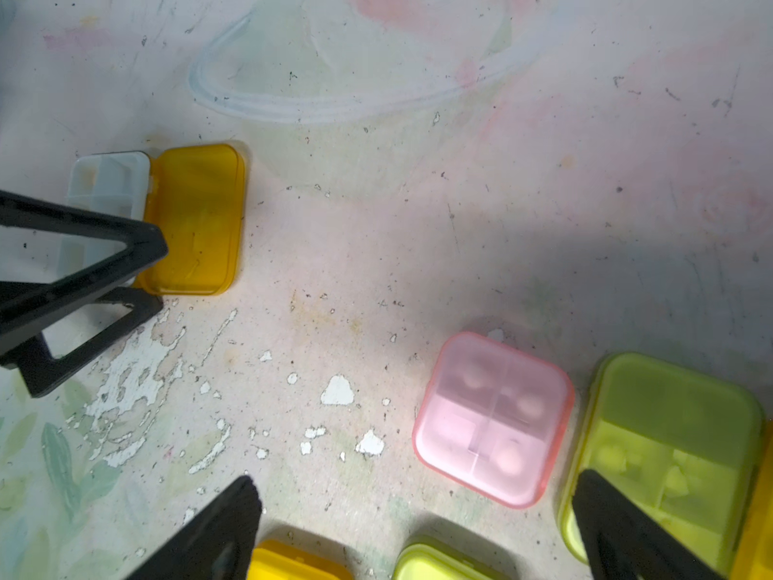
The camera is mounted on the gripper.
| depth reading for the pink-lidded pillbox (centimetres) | 17.0 |
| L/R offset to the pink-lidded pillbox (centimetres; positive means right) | +4.6 |
